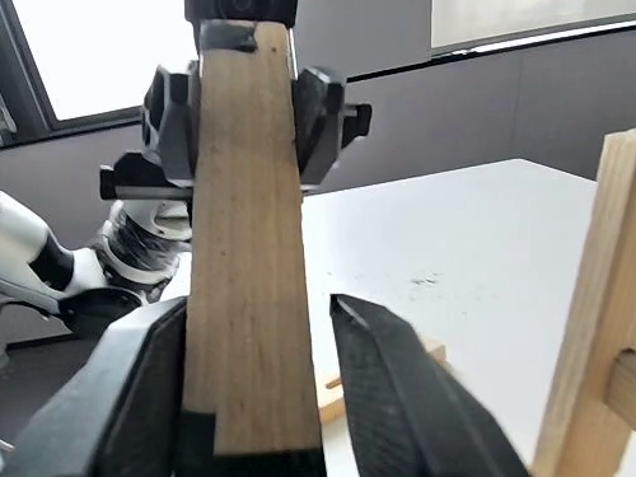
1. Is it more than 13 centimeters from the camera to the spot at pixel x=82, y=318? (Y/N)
Y
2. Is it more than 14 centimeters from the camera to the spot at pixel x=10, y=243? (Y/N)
Y
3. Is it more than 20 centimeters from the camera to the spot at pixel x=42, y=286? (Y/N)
Y
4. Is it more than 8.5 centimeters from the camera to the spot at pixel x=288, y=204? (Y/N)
Y
